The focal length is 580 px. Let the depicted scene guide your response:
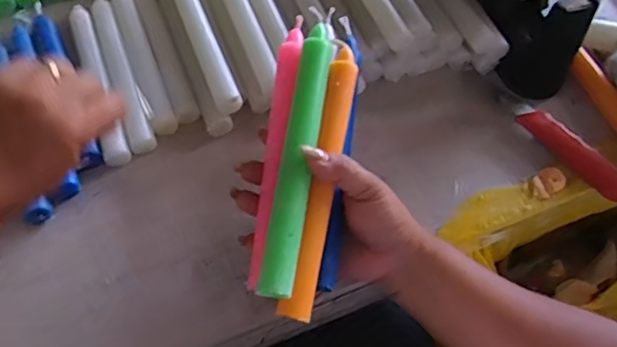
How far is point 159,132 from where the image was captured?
51.1cm

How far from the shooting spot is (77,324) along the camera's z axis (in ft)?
1.394

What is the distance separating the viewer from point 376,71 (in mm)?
568

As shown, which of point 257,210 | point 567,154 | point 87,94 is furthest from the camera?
point 567,154

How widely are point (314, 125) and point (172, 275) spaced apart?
162mm

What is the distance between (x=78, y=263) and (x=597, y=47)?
0.519 metres

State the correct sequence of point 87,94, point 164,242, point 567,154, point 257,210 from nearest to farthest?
point 87,94
point 257,210
point 164,242
point 567,154

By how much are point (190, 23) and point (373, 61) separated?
0.585 ft

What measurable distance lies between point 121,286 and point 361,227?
0.189 meters

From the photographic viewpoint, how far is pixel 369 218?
413mm

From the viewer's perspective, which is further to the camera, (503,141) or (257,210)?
(503,141)

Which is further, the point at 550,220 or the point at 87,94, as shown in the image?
the point at 550,220

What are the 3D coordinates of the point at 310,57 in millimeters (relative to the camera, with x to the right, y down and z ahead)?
(2, -86, 431)

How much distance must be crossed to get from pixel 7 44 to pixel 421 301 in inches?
17.45

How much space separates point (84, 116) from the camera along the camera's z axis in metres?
0.341

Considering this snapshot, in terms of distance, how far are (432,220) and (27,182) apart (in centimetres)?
31.3

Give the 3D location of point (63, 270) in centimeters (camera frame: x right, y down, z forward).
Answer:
(-18.7, 7.4, 44.6)

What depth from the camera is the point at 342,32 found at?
1.591 feet

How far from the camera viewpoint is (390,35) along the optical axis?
0.539m

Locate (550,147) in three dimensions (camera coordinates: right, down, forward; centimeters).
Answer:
(22.1, -2.4, 53.3)

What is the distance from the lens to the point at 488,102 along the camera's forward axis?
55.2 cm

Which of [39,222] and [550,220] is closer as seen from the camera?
[39,222]

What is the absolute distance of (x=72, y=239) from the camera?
0.464 meters
